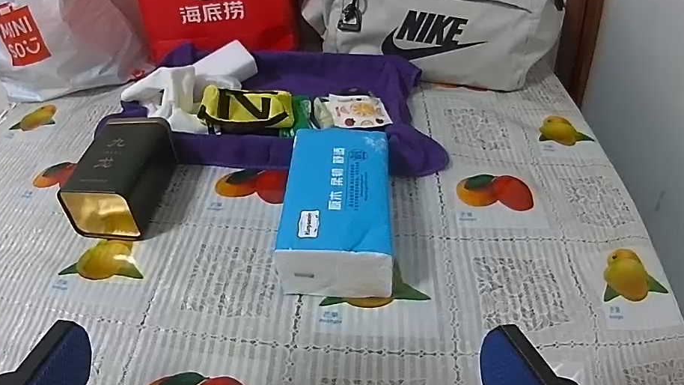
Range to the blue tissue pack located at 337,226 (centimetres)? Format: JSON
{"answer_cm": 34.0}
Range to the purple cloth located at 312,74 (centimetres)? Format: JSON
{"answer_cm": 61.9}
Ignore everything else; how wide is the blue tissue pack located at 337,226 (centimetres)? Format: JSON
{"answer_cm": 8.4}
